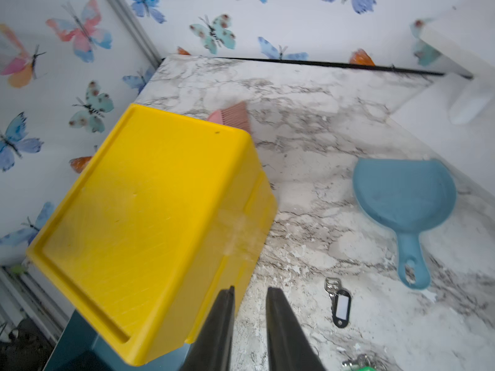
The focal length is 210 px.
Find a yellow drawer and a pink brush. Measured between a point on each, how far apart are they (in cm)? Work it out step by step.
Yellow drawer: pixel (153, 235), depth ≈ 19.4 cm
Pink brush: pixel (233, 117), depth ≈ 51.6 cm
Offset in the image plane ≈ 20.6 cm
Depth offset = 51.6 - 19.4 = 32.2 cm
Straight-line distance = √(offset in the image plane² + depth offset²) = √(20.6² + 32.2²) = 38.2 cm
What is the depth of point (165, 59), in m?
0.76
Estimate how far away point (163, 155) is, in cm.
23.0
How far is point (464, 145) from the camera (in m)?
0.34
